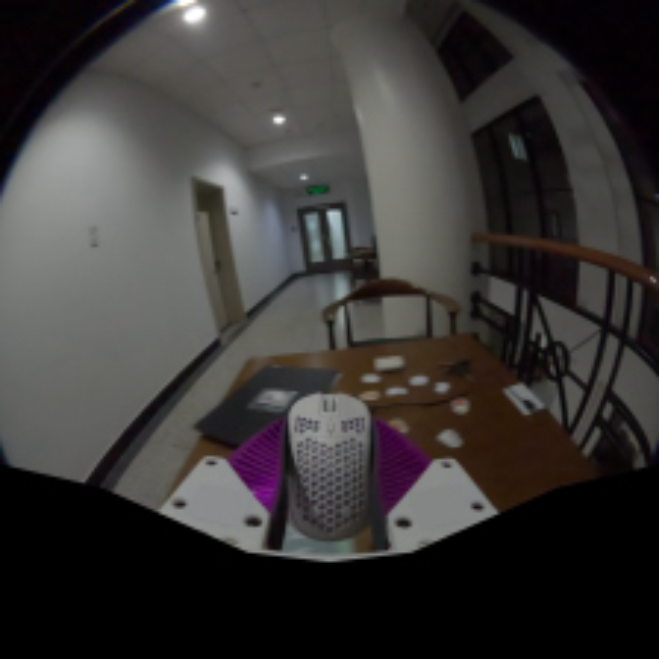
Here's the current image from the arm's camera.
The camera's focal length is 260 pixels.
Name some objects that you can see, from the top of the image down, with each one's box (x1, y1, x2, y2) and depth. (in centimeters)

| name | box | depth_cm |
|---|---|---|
| wooden chair | [350, 247, 380, 285] | 470.4 |
| wooden chair | [324, 279, 462, 350] | 141.8 |
| small white object | [374, 356, 406, 371] | 62.7 |
| black folder | [197, 365, 338, 447] | 59.5 |
| small white object | [503, 382, 544, 415] | 43.1 |
| small white object | [450, 397, 471, 415] | 44.5 |
| small white object | [388, 418, 409, 432] | 43.8 |
| small white object | [435, 430, 465, 447] | 37.2 |
| small white object | [159, 456, 271, 550] | 6.5 |
| small white object | [388, 459, 497, 550] | 6.5 |

